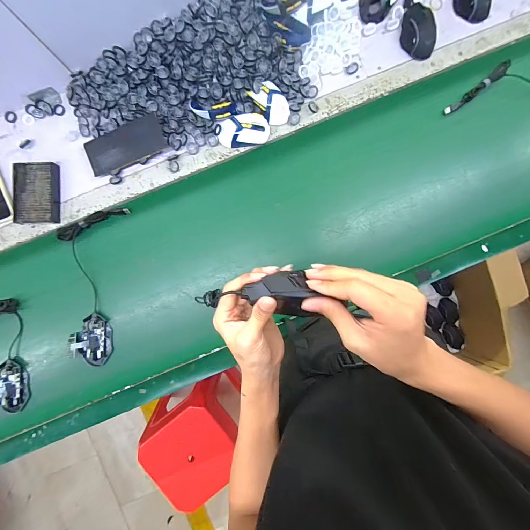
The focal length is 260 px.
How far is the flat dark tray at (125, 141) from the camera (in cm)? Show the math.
Edges: (89, 162), (161, 129)
Real span ≈ 18.0 cm
Span in the image = sqrt((161 - 89)^2 + (162 - 129)^2) = 79 px
Depth = focal length * real span / span in the image = 260 * 18.0 / 79 = 59.2 cm
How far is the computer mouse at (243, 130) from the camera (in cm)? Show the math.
Edges: (215, 134), (270, 127)
Real span ≈ 12.5 cm
Span in the image = sqrt((270 - 215)^2 + (134 - 127)^2) = 55 px
Depth = focal length * real span / span in the image = 260 * 12.5 / 55 = 59.1 cm
